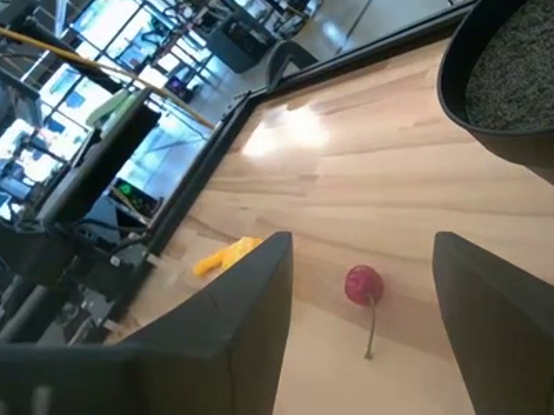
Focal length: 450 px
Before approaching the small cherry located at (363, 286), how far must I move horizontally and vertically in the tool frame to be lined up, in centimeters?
1.2 centimeters to the right, 11.6 centimeters down

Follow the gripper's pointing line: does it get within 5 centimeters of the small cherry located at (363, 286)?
Nope

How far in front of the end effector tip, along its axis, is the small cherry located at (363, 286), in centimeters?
14.7 centimeters

